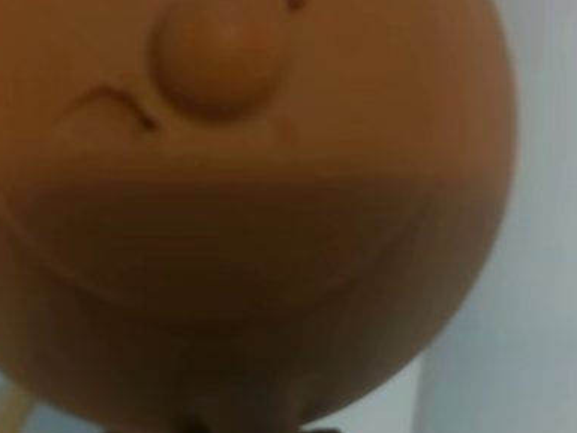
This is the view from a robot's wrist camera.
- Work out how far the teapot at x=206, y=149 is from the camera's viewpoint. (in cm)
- Approx. 11.2 centimeters
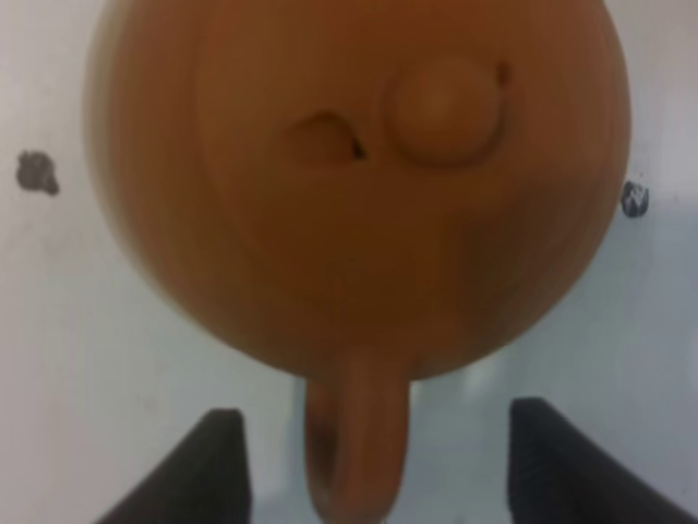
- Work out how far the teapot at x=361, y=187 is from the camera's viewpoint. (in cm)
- Approx. 8.5 centimeters
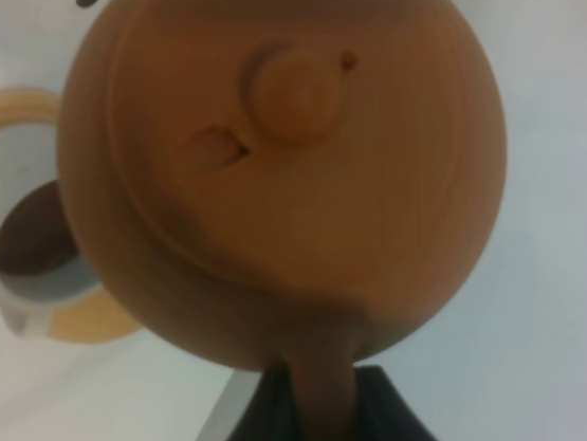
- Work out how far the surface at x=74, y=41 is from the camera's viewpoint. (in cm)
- Approx. 22.6 centimeters
